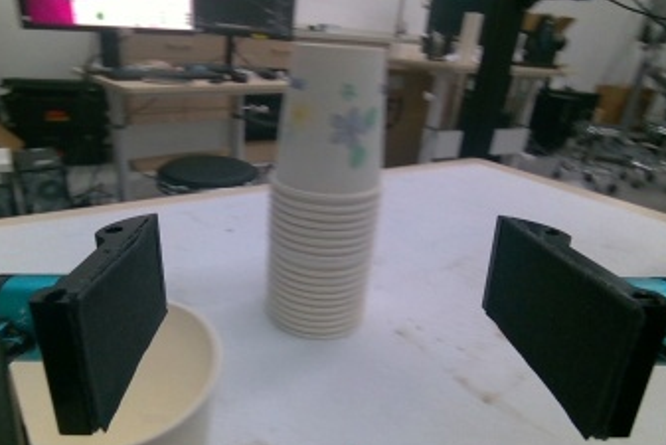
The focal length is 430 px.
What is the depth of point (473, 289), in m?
0.36
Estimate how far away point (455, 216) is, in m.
0.51
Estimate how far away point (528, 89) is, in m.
2.66
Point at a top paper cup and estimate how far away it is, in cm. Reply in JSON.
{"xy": [331, 145], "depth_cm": 23.6}
